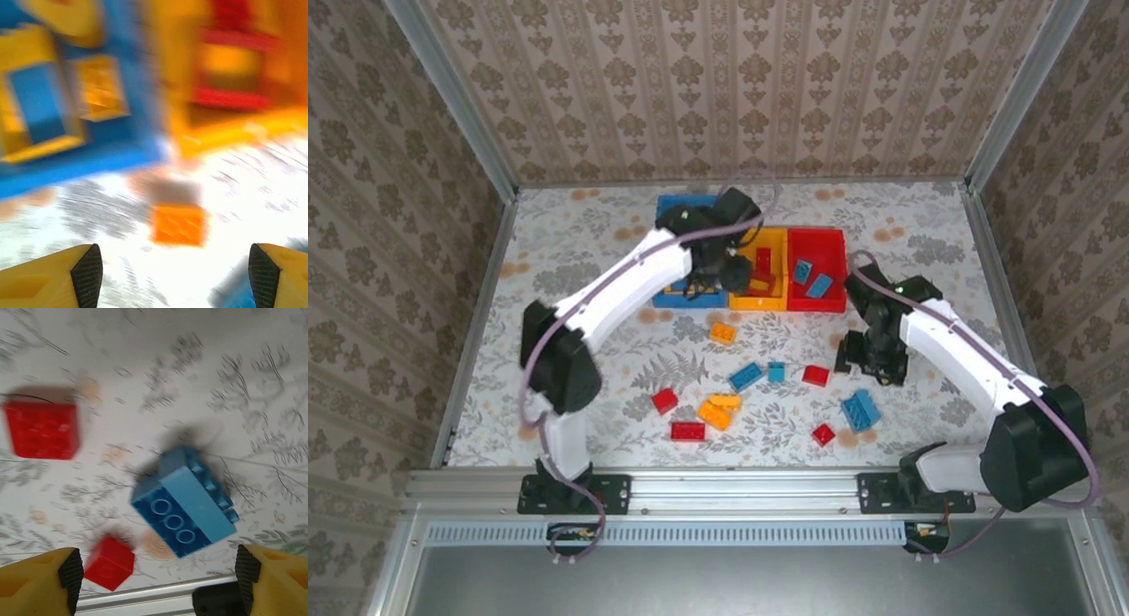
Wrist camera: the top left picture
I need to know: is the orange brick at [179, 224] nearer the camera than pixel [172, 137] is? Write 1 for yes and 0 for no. 0
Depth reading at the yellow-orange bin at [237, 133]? around 20.7 centimeters
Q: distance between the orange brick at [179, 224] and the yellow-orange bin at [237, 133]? around 9.0 centimeters
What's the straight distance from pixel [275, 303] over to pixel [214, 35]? around 19.4 centimeters
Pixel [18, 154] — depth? around 22.6 centimeters
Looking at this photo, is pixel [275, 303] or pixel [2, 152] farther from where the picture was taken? pixel [2, 152]
